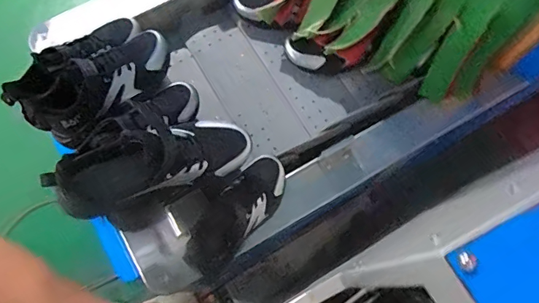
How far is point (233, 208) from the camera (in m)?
0.712
